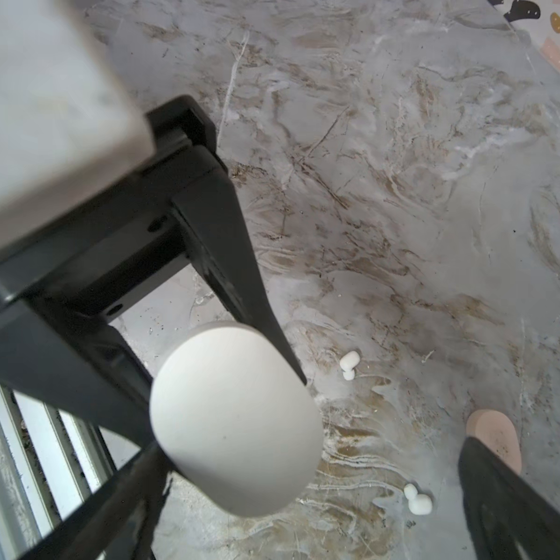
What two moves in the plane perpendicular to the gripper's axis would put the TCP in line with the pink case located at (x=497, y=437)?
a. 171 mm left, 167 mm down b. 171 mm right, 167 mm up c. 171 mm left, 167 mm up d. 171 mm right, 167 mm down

d

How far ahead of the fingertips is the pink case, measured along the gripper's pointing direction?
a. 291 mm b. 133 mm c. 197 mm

b

